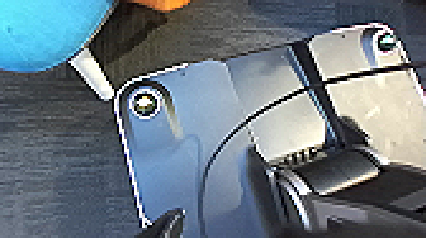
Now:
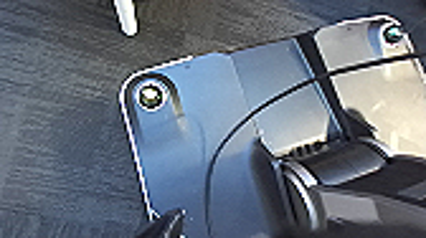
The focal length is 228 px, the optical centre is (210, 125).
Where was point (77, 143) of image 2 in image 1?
[78, 195]
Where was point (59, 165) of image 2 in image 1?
[66, 222]
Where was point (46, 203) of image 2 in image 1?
out of view
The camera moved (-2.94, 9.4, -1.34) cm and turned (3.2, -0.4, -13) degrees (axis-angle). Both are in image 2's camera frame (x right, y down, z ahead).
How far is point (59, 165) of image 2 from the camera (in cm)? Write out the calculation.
Match in image 1: (66, 222)
Lens distortion: small
Corrected for the turn = (66, 222) rotated by (-3.2, 0.4, 13) degrees = (45, 201)
Parallax in y = 201 - 165 = 36 px
Pixels from centre = 201 - 125 = 76 px
Depth = (focal length * move down - pixels from centre * move ahead) / parallax = (228 * 9.4 - 76 * (-1.34)) / 36 = (2143.2 - (-101.84)) / 36 = 2245.04 / 36 = 62.4 cm
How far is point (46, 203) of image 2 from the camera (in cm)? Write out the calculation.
Match in image 1: out of view, so can't triangulate
Depth: about 61.5 cm
